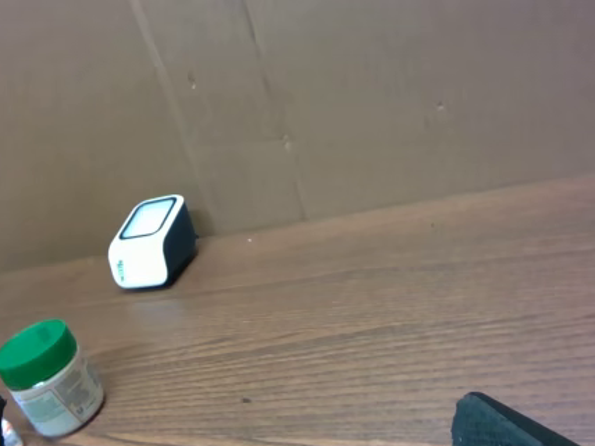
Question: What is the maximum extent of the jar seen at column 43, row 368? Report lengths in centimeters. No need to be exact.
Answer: I make the jar seen at column 43, row 368 about 10 centimeters.

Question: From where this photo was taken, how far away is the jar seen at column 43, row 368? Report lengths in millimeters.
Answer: I'd say 367 millimeters.

